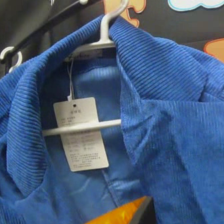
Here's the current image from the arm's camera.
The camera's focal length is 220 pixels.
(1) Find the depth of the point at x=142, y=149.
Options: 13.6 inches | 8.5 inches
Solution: 8.5 inches
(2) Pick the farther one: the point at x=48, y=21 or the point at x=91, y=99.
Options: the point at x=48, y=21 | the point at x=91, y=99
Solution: the point at x=48, y=21
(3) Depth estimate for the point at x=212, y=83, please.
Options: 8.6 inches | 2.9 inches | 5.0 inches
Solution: 8.6 inches
